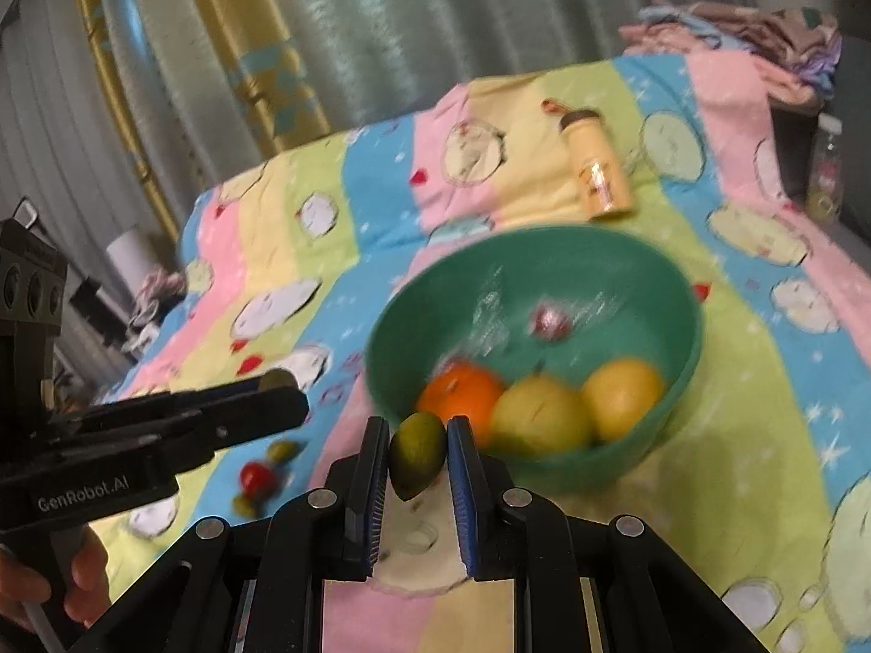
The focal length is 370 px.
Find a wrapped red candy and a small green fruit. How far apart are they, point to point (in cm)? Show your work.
Wrapped red candy: pixel (550, 320), depth ~ 27.0 cm
Small green fruit: pixel (415, 456), depth ~ 10.7 cm
Difference in the image plane ~ 11.1 cm
Depth difference = 27.0 - 10.7 = 16.3 cm
Total distance = sqrt(difference in the image plane**2 + depth difference**2) = sqrt(11.1**2 + 16.3**2) = 19.7 cm
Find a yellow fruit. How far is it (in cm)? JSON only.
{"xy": [622, 395], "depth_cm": 16.7}
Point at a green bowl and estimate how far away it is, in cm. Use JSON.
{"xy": [650, 274], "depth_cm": 21.4}
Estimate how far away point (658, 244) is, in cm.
33.5
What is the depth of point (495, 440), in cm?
16.8
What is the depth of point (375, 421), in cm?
11.4
